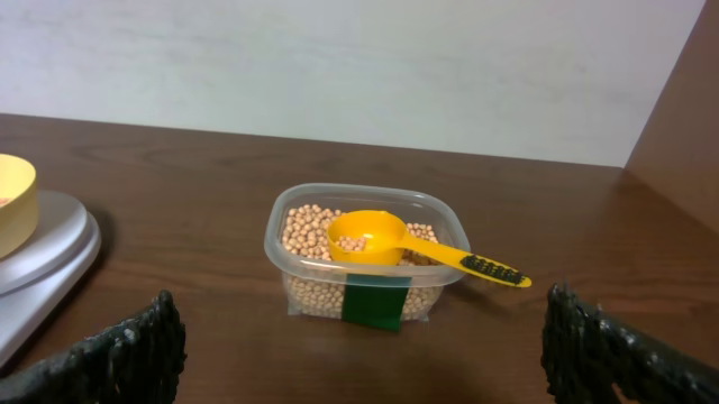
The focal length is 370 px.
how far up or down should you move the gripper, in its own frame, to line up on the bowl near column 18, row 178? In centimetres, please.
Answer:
3.0 centimetres down
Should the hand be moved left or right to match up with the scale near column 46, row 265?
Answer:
Left
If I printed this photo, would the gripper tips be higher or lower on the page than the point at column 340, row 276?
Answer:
Lower
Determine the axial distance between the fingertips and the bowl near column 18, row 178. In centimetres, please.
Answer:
18.7 centimetres
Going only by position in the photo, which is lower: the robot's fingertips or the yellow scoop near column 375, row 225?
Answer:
The robot's fingertips
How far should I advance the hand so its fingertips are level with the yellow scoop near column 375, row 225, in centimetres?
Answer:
21.5 centimetres
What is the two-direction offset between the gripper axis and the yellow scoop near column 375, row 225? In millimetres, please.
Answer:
16 millimetres right, then 84 millimetres down
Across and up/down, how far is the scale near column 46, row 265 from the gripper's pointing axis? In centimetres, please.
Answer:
24.1 centimetres left, then 9.1 centimetres down
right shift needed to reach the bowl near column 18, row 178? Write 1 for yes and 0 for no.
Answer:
0
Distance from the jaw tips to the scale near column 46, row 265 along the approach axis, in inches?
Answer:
6.3 inches
